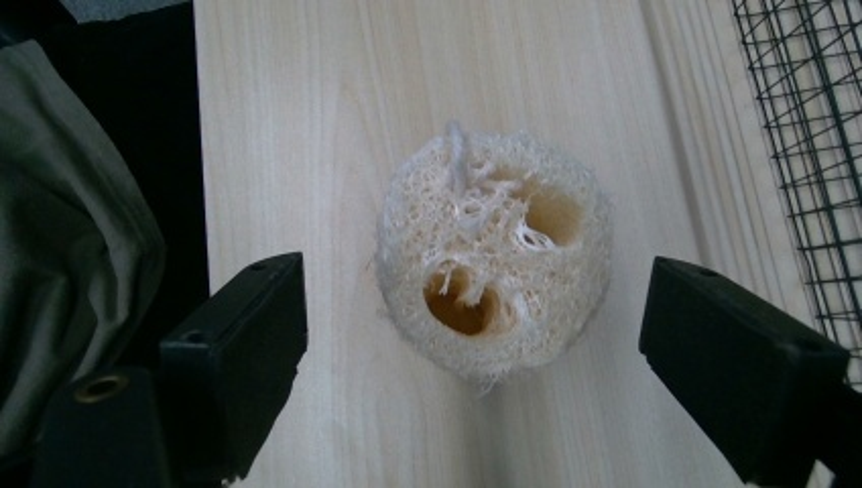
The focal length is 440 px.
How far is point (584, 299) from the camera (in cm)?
10.8
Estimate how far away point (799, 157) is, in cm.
18.4
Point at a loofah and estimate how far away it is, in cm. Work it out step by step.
Position in the image: (493, 259)
Edge pixels: (435, 360), (543, 145)
Apparent size = √((543 − 435)² + (360 − 145)²) = 241 px
Actual size ≈ 5.8 cm
Distance = focal length × actual size ÷ apparent size = 440 × 5.8 ÷ 241 = 10.6 cm
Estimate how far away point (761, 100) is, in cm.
18.9
